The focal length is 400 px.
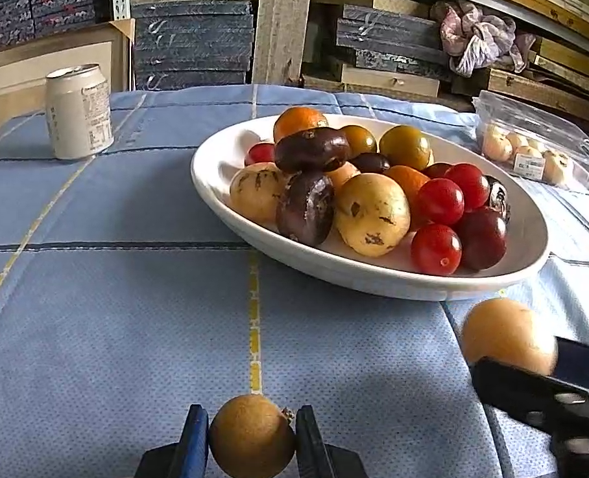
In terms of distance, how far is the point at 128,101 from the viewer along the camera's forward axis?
20.16 inches

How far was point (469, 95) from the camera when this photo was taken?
1301mm

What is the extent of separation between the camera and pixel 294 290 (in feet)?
0.701

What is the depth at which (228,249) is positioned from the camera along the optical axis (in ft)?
0.782

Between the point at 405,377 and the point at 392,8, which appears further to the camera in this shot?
the point at 392,8

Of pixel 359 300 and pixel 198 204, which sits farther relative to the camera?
pixel 198 204

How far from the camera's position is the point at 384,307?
209mm

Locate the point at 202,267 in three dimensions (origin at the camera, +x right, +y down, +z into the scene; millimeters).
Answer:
(-52, 16, 223)

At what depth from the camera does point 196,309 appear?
0.194m

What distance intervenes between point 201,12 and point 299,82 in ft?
1.332

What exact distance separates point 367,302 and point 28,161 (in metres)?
0.355

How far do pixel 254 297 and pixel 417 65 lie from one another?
4.272 ft

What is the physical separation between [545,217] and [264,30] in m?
1.192

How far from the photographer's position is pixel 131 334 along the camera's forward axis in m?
0.176

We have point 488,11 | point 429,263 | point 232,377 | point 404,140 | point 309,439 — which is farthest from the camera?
point 488,11

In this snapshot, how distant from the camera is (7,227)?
0.793 ft

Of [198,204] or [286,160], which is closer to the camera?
[286,160]

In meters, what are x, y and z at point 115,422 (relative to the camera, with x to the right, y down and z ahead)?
(-0.072, 0.072, 0.136)

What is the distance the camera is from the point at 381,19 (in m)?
1.172

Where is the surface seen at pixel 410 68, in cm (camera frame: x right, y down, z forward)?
(40.4, -59.8, 125.2)

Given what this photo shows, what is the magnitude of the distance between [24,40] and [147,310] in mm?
1492

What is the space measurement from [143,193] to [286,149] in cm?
13.4

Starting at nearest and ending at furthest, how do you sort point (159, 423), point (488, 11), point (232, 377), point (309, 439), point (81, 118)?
point (309, 439) < point (159, 423) < point (232, 377) < point (81, 118) < point (488, 11)
